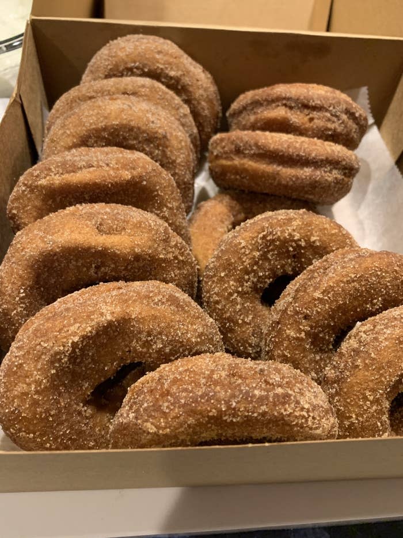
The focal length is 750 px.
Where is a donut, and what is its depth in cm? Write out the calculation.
Location: (221, 405)
Endpoints: (117, 412), (328, 401)
Size in pixels = √((328 - 117)² + (412 - 401)²) = 211 px
Physical size ≈ 8.1 cm
Depth = focal length × physical size / size in pixels = 750 × 8.1 / 211 = 28.8 cm
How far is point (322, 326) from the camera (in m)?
0.344
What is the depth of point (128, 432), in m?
0.290
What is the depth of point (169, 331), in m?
0.321
